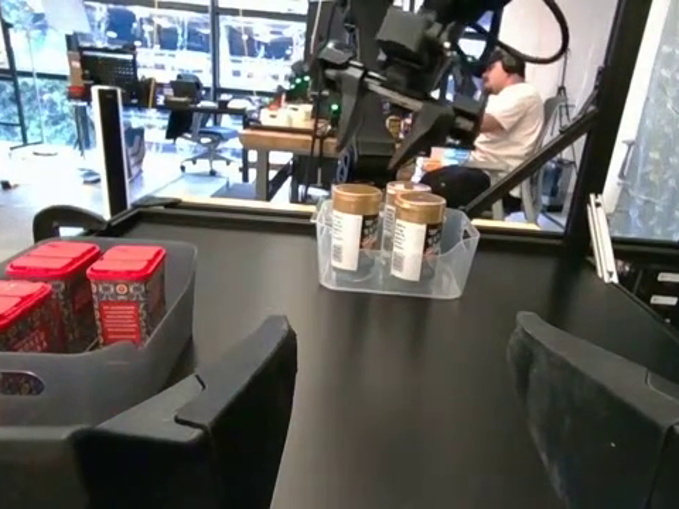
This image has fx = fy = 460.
Checking the spot at x=163, y=20 against the spot at x=406, y=393, the farther from the camera turns out to be the spot at x=163, y=20.
From the lens, the spot at x=70, y=157 is about 3.66 metres away.
Out of the spot at x=358, y=420 and the spot at x=31, y=171, closest to the camera is the spot at x=358, y=420.
In this image, the depth of the spot at x=558, y=323 is roughly 0.44 metres.
The straight-line distance between the spot at x=406, y=393 and the spot at x=163, y=20 is 3.32 metres.
Along the camera's viewing axis, the spot at x=30, y=82 is 3.24 metres out.
